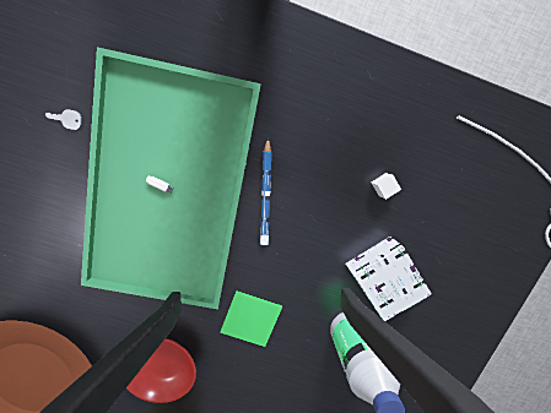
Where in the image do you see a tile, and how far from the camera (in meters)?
(250, 319), 0.449 meters

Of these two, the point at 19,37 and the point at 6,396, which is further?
the point at 6,396

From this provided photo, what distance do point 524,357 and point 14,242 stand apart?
1821mm

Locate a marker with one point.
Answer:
(265,194)

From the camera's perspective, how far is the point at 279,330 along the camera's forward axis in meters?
0.460

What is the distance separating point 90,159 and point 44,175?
77 mm

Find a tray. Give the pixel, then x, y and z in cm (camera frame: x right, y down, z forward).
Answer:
[178, 150], at (-12.9, -7.4, 39.0)

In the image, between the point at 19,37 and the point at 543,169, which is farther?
the point at 543,169

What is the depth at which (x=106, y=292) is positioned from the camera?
1.416 ft

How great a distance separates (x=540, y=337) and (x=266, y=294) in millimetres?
1492

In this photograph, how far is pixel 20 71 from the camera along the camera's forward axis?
363 mm

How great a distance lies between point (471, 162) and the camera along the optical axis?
0.418 metres

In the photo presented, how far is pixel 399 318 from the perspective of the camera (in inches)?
18.31

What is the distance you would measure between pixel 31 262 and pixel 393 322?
549 mm

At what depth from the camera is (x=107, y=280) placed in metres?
0.424

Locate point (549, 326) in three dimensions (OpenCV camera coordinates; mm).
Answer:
(1155, 511, 1292)

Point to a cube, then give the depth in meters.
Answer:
(385, 185), 0.395 meters

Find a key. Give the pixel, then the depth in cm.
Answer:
[68, 119], 37.5 cm

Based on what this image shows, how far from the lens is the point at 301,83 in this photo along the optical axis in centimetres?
38.4

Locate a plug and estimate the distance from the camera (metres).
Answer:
[158,184], 0.390 metres

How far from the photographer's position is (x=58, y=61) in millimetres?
363

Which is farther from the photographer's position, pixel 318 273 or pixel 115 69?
pixel 318 273

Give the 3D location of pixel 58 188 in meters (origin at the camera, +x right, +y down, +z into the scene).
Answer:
(-0.297, -0.025, 0.395)
